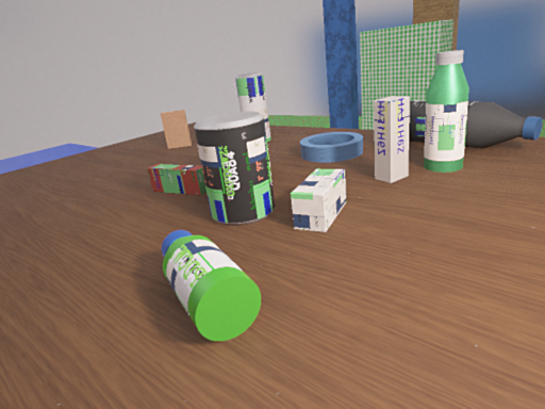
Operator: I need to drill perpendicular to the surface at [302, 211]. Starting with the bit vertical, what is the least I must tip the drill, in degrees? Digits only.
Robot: 90
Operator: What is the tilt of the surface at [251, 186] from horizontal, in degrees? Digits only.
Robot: 90
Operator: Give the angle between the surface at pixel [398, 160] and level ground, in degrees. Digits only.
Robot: 90
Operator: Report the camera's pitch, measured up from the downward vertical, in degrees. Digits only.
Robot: 68
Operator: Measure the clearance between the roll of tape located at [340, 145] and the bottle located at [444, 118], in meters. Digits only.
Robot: 0.108
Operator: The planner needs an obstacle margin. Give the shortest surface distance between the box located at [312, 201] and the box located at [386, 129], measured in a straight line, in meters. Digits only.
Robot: 0.078
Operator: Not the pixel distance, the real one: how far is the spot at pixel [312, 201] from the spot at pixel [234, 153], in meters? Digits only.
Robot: 0.090
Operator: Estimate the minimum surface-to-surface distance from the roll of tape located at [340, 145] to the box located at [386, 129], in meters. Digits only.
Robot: 0.094
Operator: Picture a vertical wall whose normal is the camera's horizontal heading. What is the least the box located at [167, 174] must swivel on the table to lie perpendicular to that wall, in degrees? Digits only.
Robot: 60
